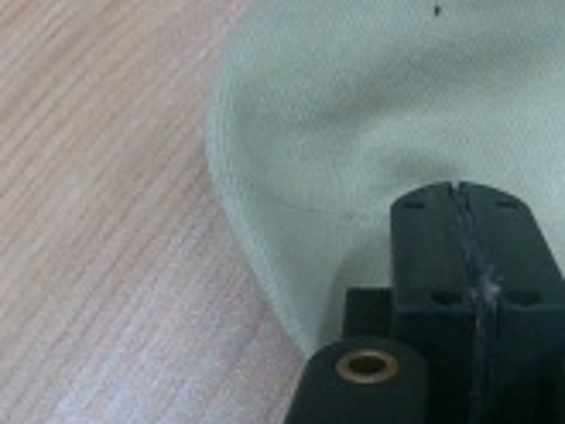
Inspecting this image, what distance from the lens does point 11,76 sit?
0.141m

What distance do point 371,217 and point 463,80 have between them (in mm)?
25

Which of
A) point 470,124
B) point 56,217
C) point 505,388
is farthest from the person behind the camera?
point 56,217

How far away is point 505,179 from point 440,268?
35mm

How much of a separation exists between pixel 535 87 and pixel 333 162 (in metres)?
0.032

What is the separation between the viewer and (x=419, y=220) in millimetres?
85

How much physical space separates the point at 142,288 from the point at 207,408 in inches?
0.87

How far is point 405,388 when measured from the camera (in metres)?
0.061

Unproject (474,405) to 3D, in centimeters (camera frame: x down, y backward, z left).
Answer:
(1.8, -6.9, -1.8)

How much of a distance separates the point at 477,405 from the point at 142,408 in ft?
0.201

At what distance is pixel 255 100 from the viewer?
0.107 meters

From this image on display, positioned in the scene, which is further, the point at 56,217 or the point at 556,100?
the point at 56,217

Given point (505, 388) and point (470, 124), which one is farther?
point (470, 124)

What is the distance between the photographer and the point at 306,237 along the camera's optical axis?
103 mm

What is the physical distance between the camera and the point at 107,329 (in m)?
0.120

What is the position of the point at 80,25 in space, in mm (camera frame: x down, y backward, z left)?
(-34, -142, 36)

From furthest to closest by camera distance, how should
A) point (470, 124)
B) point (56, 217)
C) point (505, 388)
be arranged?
point (56, 217)
point (470, 124)
point (505, 388)

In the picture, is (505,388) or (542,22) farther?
(542,22)

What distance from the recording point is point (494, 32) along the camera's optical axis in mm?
109

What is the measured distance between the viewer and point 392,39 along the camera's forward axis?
108 millimetres

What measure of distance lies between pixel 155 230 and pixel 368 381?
6.9cm

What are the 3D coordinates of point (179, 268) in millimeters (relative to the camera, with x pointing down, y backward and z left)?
(9, -121, 16)

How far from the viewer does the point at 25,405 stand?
4.68 inches
